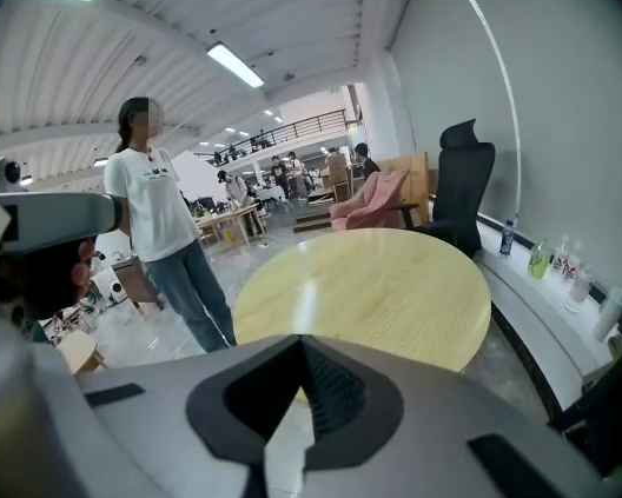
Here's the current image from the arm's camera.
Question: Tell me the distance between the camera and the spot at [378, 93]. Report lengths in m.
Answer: 2.13 meters

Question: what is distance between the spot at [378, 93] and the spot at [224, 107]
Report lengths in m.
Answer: 2.84 meters

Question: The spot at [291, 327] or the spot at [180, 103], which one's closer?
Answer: the spot at [291, 327]

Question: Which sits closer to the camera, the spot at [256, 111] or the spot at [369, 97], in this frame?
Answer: the spot at [369, 97]

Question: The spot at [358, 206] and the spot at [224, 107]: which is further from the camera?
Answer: the spot at [224, 107]

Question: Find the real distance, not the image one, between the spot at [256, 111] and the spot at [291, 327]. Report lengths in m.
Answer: 4.16 meters

